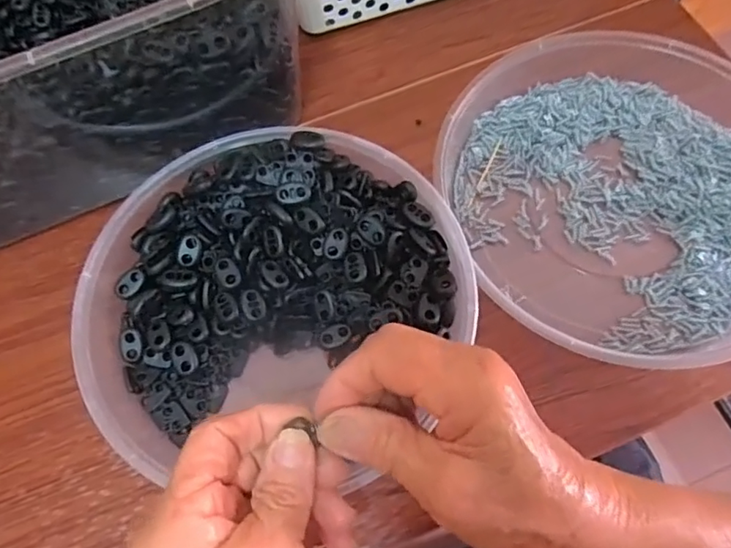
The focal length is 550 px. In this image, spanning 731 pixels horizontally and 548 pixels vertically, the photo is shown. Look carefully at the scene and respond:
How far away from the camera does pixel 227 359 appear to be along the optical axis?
1.090ft

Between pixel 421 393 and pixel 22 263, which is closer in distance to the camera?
pixel 421 393

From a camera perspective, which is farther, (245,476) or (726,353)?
(726,353)

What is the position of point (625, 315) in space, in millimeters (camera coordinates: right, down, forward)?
(160, 26, 337)

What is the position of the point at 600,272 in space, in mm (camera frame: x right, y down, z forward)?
(151, -1, 350)

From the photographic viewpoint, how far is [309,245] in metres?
0.334

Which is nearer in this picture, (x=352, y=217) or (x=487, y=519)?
(x=487, y=519)

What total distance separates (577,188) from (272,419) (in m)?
0.263

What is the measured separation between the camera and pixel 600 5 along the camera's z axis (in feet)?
1.490

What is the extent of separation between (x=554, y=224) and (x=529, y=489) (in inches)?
8.48

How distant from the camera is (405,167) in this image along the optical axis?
34.0 cm

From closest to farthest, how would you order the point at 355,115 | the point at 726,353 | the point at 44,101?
the point at 726,353 < the point at 44,101 < the point at 355,115

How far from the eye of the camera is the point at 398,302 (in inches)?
12.63

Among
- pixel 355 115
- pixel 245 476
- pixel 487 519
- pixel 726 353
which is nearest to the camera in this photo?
pixel 487 519

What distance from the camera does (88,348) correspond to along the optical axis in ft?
1.010

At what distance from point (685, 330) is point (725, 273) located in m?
0.047

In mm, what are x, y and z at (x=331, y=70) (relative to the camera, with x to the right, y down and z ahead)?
(-27, -161, 432)

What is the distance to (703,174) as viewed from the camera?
0.363m

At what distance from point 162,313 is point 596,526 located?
25.5 cm

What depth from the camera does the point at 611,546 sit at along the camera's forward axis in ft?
0.639

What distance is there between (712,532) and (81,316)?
1.053ft

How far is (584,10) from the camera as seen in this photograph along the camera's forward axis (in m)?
0.449

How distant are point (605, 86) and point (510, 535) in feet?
1.084
